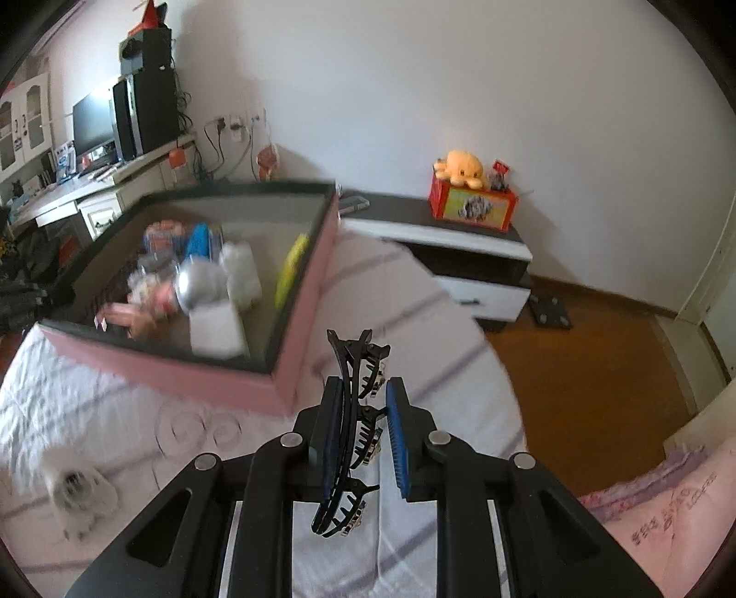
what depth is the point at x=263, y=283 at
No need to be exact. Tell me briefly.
0.24 m or so.

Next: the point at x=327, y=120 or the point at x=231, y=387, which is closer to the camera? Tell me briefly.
Going with the point at x=231, y=387.

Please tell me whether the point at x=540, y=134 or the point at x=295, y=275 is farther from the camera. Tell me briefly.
Farther: the point at x=540, y=134

